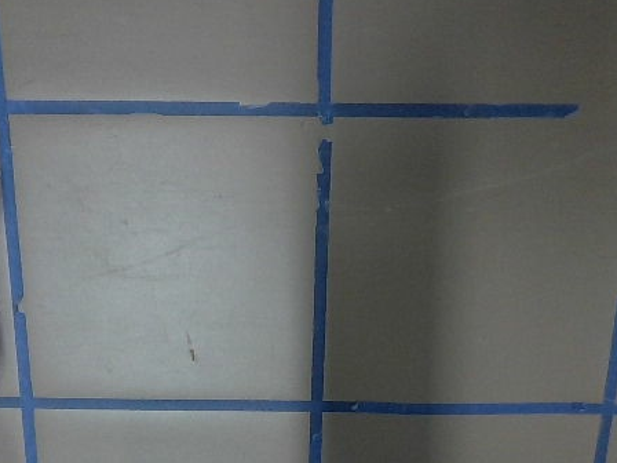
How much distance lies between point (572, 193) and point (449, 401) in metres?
0.190

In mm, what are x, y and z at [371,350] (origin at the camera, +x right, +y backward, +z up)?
(51, -518, -97)

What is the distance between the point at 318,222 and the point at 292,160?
5.2 centimetres

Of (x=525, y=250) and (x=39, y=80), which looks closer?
(x=39, y=80)

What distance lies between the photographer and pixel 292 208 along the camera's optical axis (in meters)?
0.492

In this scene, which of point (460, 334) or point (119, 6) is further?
point (460, 334)

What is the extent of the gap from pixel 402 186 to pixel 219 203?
140mm

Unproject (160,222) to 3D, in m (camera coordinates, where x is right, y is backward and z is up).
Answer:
(-0.114, -0.487, 0.007)

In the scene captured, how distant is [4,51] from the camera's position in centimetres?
45.5

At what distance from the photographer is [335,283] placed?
505 mm

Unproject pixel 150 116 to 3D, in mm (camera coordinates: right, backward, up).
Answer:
(-117, -471, 85)

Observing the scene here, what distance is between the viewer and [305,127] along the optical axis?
1.575ft

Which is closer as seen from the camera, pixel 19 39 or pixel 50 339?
pixel 19 39

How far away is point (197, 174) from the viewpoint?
1.580ft

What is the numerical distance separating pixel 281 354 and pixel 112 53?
26.4 cm

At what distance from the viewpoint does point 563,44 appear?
0.481 m

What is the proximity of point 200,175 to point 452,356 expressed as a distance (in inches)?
9.78

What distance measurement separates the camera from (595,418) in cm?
54.2

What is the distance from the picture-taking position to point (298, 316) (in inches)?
20.05

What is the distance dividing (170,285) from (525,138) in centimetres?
29.2

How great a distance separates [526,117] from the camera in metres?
0.489
